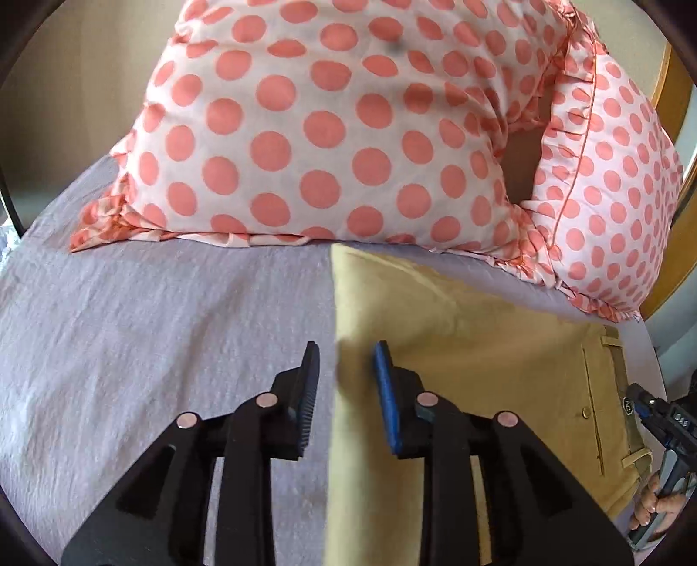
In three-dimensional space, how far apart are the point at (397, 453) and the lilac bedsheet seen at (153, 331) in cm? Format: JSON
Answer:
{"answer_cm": 15.9}
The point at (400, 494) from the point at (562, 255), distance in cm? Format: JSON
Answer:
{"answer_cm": 33.1}
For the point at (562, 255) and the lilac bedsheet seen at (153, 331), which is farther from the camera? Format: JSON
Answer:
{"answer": "point at (562, 255)"}
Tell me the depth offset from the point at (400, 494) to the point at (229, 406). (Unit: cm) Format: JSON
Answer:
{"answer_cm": 2.9}
